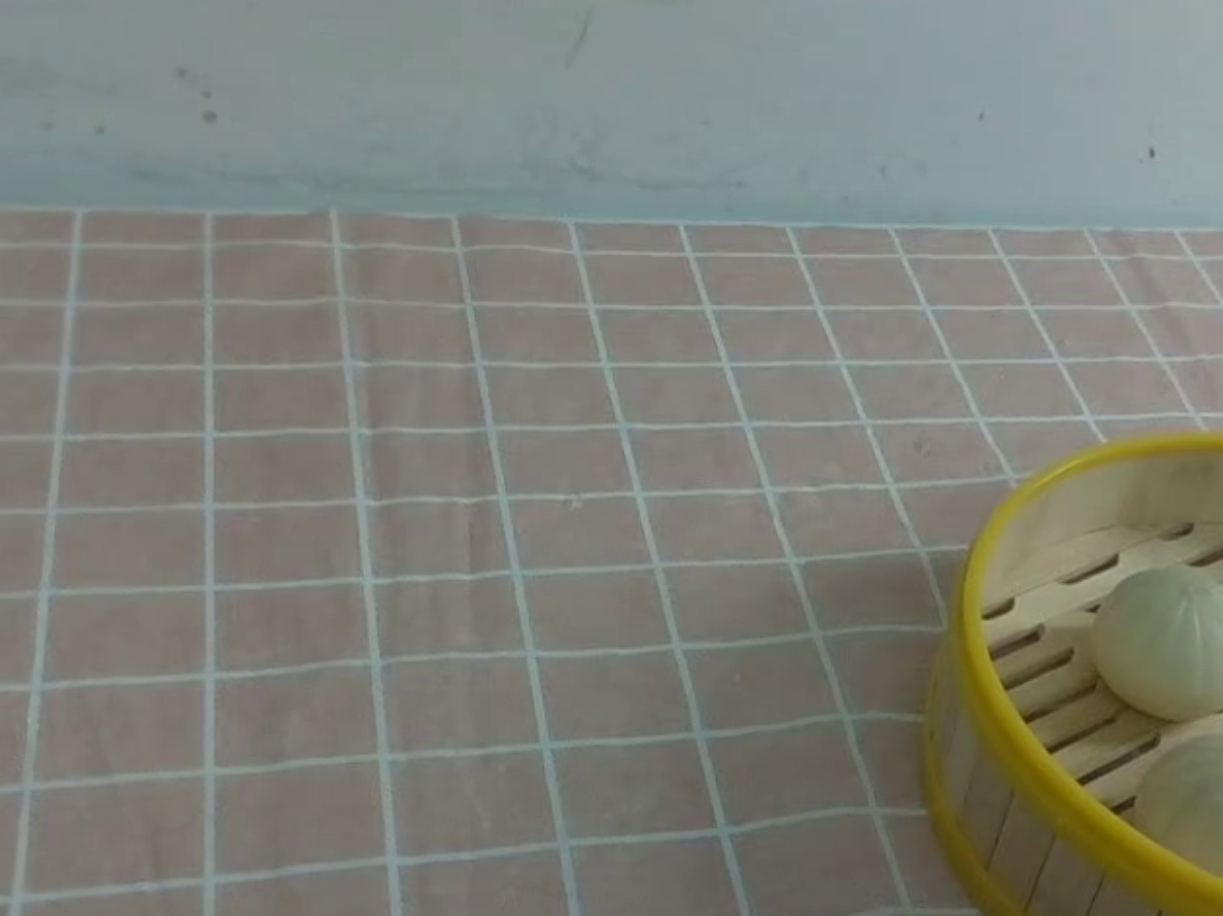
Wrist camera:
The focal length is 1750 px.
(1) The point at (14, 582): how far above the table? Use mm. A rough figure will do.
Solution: Its height is 0 mm.
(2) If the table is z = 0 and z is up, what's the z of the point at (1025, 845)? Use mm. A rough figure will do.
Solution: Its height is 38 mm.
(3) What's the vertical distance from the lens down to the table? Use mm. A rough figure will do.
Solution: It's 408 mm up.
